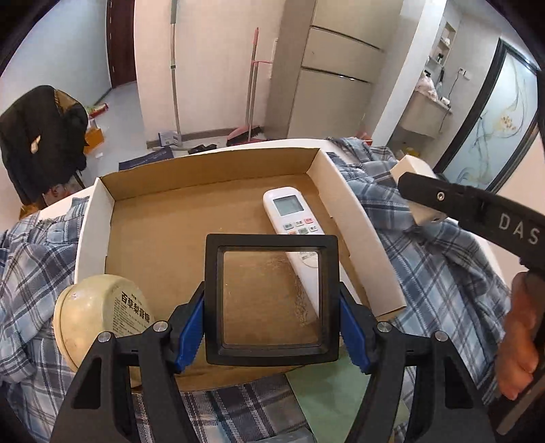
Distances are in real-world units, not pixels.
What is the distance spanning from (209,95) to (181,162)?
4.466 feet

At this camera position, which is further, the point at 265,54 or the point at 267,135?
the point at 267,135

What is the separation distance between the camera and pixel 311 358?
0.09m

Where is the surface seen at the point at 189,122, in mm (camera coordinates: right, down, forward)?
(-603, -784, 1296)

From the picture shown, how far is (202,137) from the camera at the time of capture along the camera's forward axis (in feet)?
4.72

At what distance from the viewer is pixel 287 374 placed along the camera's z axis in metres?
0.12

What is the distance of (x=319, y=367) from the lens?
0.414 ft

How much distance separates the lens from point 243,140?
1.37 m

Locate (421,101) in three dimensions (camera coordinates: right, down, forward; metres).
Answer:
(1.204, -1.040, 1.118)

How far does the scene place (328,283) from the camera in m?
0.10

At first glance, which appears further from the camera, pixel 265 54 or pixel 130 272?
pixel 265 54

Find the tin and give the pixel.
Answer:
[99, 313]

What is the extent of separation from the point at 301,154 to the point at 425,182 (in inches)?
5.41

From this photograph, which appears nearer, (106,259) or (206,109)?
(106,259)

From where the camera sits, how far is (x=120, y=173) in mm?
155

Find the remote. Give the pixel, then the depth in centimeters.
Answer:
[289,211], 18.9 centimeters

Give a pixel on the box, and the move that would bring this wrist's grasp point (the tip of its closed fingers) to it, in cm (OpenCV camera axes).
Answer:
[211,211], offset (-5.8, -5.3, 6.2)

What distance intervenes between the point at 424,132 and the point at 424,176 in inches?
84.46

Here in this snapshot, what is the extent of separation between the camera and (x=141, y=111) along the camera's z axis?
1.08 meters

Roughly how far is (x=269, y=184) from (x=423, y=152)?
2681 millimetres
